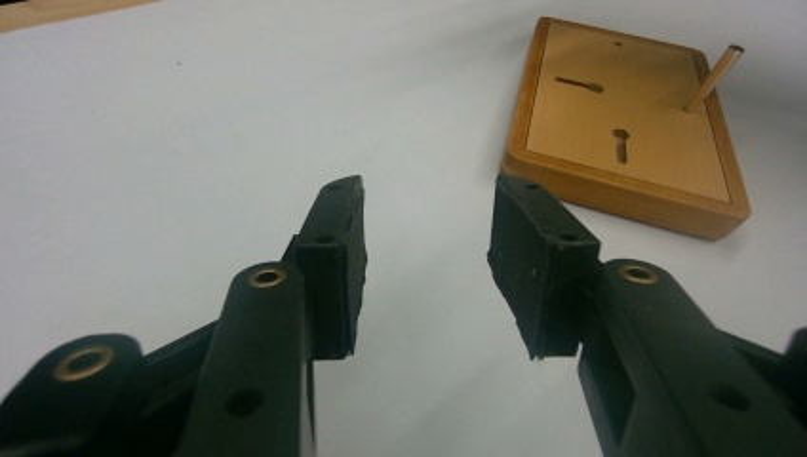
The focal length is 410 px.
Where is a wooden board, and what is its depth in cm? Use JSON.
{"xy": [630, 157], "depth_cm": 23.2}
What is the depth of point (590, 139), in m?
0.239
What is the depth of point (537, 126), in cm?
24.4
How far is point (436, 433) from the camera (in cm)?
15.1
